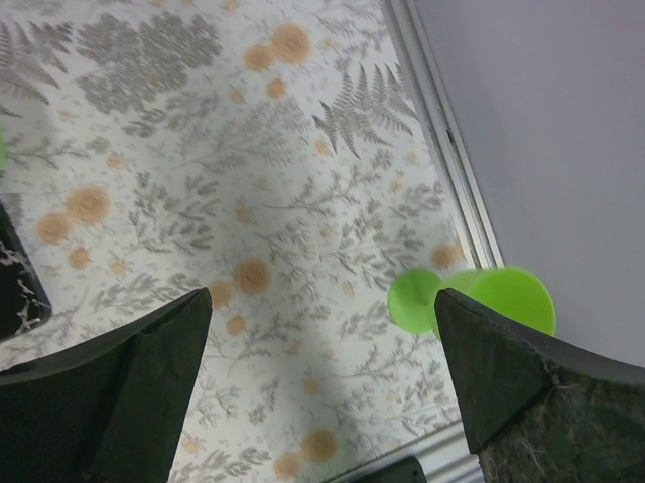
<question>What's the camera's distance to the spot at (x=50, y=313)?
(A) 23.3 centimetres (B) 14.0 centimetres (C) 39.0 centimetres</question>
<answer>(C)</answer>
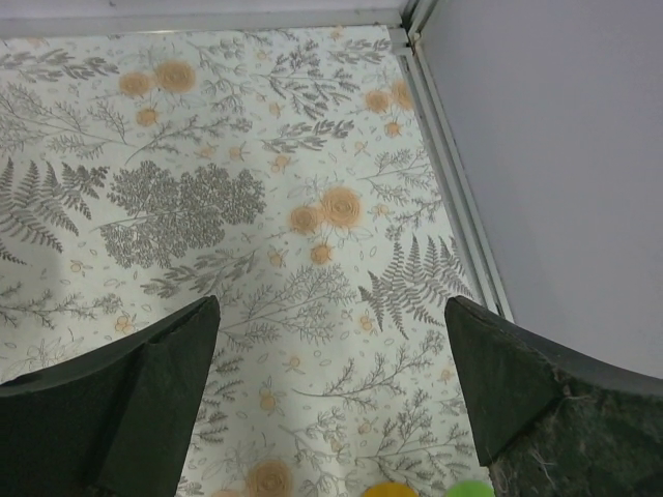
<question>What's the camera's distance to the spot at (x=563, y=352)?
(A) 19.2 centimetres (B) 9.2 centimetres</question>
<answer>(B)</answer>
